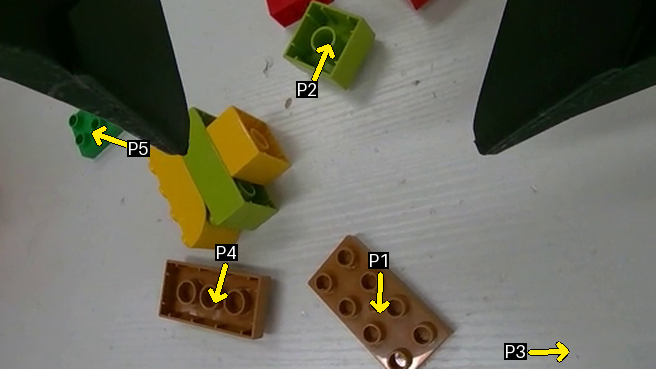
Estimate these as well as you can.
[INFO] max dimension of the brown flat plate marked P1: 6.2 centimetres
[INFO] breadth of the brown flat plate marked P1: 3.3 centimetres
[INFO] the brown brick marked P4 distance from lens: 25.8 centimetres
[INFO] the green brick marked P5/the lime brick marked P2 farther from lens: the green brick
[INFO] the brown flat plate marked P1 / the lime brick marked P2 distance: 12.5 centimetres
